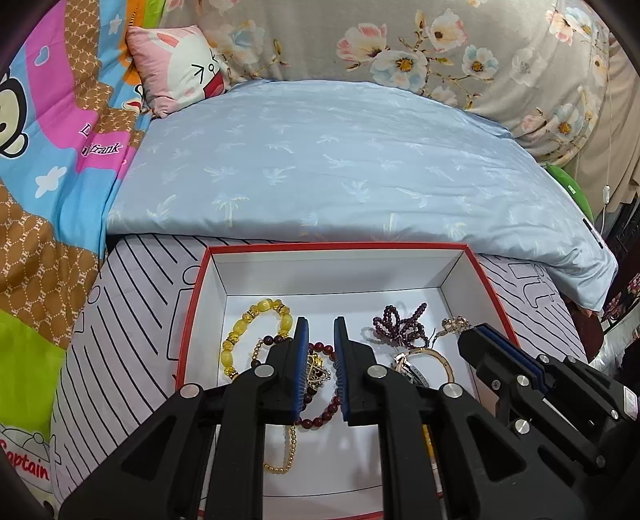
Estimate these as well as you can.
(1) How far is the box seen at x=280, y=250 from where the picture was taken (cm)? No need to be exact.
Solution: It's 18cm away.
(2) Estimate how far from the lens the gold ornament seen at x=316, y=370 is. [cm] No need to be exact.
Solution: It's about 17cm away.
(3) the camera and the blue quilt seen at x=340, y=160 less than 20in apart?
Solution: Yes.
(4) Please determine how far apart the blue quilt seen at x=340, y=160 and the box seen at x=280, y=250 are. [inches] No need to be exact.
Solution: They're about 9in apart.
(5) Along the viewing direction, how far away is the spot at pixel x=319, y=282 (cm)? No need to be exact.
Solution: Roughly 21cm from the viewpoint.
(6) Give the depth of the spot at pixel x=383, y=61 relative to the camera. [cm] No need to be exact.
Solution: I'd estimate 67cm.
